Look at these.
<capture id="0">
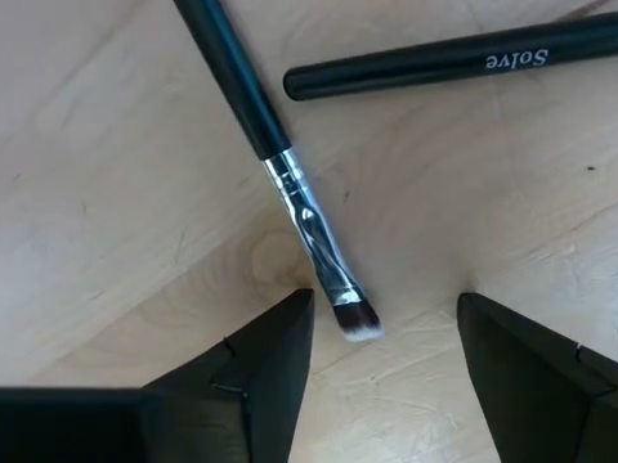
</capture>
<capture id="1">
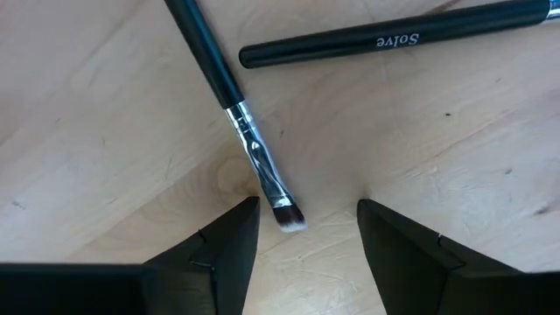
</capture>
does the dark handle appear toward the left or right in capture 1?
Right
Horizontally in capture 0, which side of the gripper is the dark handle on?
Right
